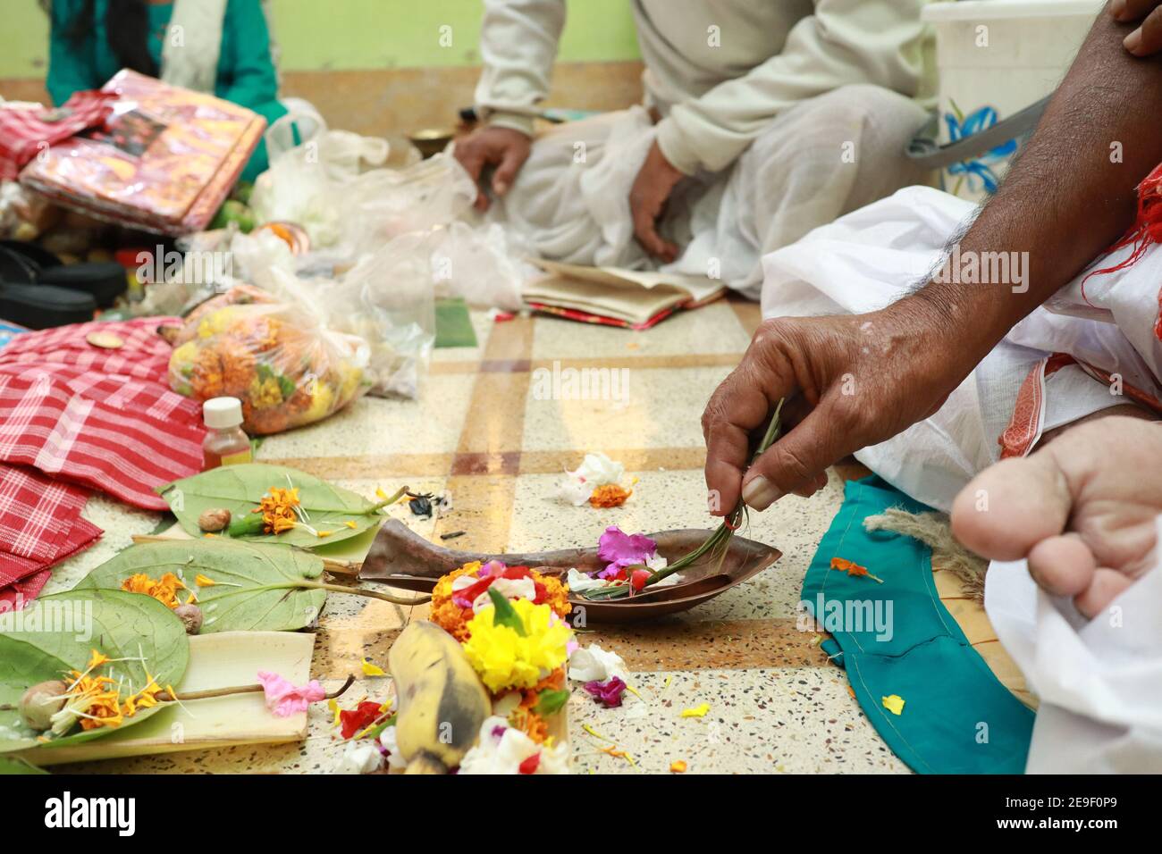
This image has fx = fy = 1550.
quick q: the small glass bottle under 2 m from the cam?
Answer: yes
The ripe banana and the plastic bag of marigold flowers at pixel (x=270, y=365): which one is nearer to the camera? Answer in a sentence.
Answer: Comparing the ripe banana with the plastic bag of marigold flowers at pixel (x=270, y=365), the nearer to the camera is the ripe banana.
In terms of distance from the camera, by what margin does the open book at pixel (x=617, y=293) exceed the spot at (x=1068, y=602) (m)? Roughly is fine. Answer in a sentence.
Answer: The open book at pixel (x=617, y=293) is farther from the camera than the spot at (x=1068, y=602) by 1.0 m.
